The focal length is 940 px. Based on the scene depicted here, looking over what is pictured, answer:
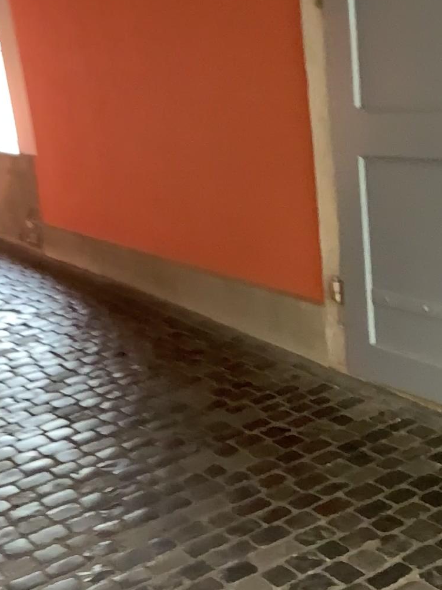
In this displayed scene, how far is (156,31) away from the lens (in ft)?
14.3

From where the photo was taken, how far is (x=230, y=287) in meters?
4.32

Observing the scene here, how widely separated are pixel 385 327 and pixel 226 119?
120 centimetres

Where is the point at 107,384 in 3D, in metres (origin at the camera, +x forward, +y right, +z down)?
(3.83, -0.46, 0.36)

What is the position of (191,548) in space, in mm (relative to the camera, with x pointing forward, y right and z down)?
(2592, -83, 701)

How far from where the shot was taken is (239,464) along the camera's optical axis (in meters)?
3.04

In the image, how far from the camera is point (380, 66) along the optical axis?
313cm

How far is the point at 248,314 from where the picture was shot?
4209 mm

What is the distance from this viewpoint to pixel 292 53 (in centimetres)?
357

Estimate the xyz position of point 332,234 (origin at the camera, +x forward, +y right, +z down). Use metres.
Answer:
(3.57, 0.42, -0.23)

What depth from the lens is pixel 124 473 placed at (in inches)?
121

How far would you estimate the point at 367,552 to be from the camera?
8.12ft

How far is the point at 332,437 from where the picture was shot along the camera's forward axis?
3.15 meters
